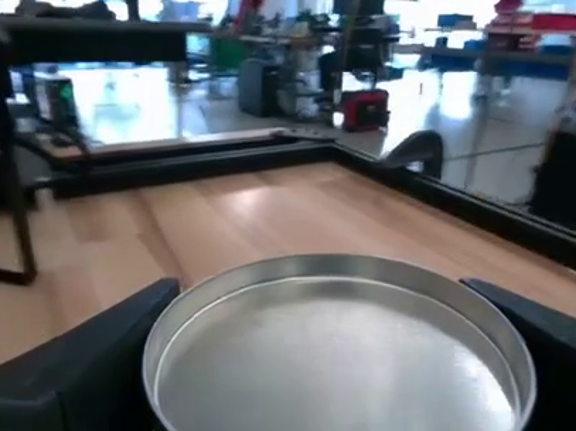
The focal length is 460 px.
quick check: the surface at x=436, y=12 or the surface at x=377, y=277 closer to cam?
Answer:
The surface at x=377, y=277
